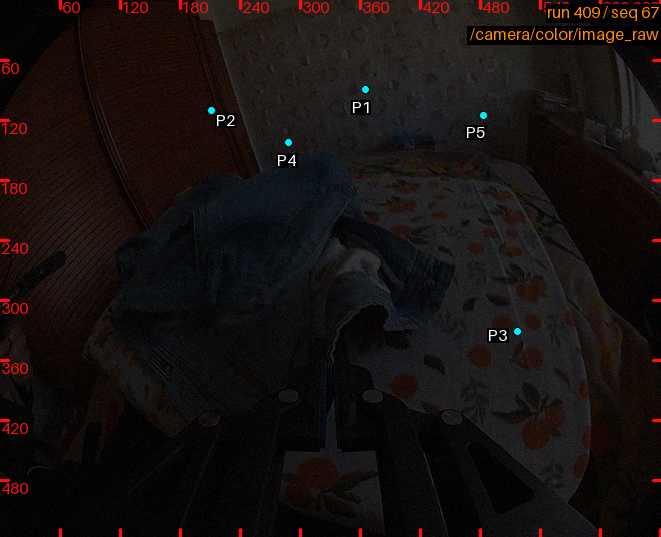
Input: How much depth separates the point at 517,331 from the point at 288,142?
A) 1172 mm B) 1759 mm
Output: B) 1759 mm
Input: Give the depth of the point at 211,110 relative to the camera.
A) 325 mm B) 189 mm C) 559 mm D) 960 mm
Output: D) 960 mm
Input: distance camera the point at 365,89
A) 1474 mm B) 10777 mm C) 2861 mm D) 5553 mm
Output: A) 1474 mm
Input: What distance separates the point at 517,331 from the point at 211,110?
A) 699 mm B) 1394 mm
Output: B) 1394 mm
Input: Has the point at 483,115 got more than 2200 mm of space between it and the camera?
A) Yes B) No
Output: B) No
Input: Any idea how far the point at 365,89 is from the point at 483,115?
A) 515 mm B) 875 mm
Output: B) 875 mm
